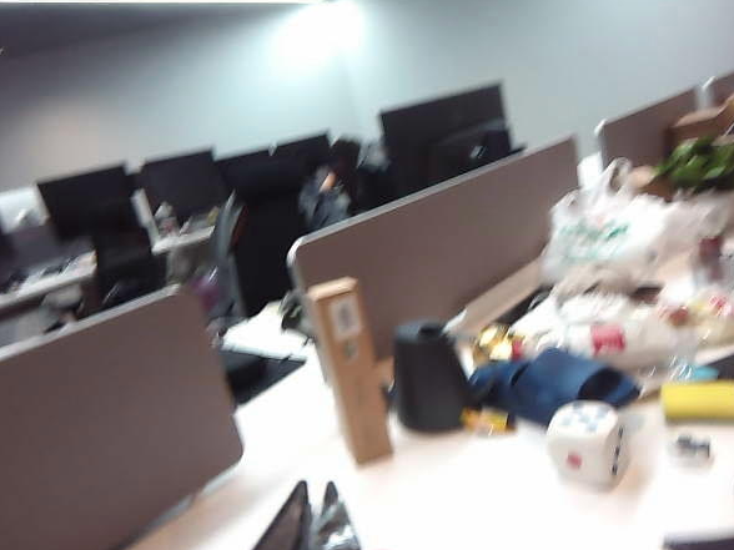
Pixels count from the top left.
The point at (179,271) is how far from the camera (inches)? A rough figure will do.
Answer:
roughly 142 inches
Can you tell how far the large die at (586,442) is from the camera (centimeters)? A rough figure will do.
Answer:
roughly 72 centimeters
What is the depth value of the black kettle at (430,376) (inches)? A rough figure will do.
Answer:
roughly 36 inches
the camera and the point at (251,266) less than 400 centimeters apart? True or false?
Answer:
true
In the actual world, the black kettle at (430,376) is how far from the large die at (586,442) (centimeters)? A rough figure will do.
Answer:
roughly 27 centimeters
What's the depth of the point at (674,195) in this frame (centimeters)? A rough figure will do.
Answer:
roughly 156 centimeters
